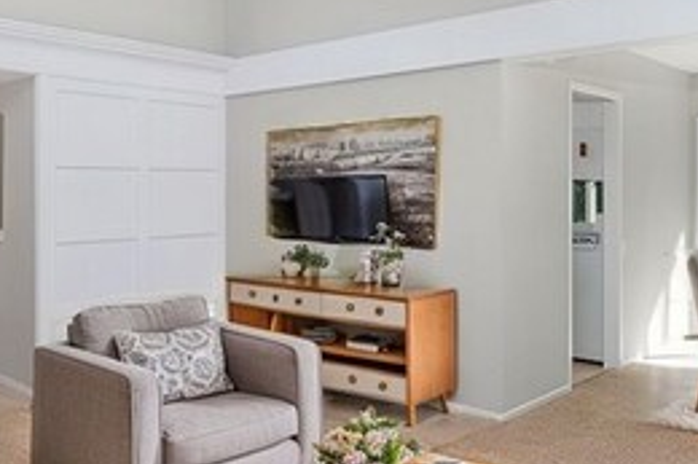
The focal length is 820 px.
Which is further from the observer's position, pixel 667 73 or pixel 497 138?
pixel 667 73

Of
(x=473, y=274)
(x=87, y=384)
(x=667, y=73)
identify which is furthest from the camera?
(x=667, y=73)

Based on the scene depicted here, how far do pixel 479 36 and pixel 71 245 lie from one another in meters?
2.97

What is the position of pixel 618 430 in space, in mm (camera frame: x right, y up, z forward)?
(1524, -1123, 4506)

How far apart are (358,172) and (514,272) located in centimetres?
130

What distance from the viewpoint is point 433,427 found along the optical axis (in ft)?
15.3

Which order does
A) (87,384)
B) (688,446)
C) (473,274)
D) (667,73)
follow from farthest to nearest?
(667,73), (473,274), (688,446), (87,384)

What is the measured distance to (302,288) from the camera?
533cm

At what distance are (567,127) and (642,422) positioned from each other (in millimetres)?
1978

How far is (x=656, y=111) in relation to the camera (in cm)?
681

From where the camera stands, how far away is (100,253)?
5.73 meters

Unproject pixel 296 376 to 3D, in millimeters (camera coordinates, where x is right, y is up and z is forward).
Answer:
(-221, -628, 3504)

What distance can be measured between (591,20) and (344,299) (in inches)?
83.7

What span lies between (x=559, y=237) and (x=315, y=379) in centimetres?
242

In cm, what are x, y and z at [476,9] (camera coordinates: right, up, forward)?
(76, 131, 493)

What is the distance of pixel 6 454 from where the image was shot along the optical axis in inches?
165

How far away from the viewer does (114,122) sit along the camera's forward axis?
5795 mm

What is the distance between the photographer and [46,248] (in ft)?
17.8

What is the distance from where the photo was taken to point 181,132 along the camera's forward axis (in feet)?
20.5

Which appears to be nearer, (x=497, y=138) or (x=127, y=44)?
(x=497, y=138)

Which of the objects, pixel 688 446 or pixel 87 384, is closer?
pixel 87 384

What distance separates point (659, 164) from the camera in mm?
6843

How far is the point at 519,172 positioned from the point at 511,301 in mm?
782
